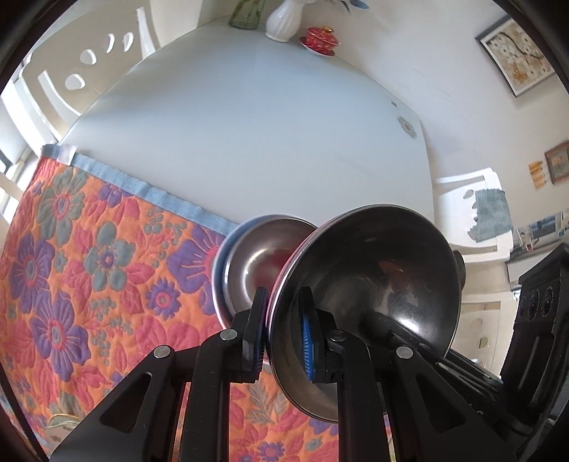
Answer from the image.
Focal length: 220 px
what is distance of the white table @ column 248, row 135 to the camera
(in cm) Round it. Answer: 30 cm or so.
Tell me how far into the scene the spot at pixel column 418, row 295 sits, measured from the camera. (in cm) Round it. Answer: The depth is 13 cm.
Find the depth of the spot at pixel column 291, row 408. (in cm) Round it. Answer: Estimated at 22 cm.
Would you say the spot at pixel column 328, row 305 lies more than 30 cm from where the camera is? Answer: no
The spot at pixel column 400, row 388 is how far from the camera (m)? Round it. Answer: Looks like 0.05 m.
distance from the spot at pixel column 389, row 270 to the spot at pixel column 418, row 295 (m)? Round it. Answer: Best guess: 0.03 m.
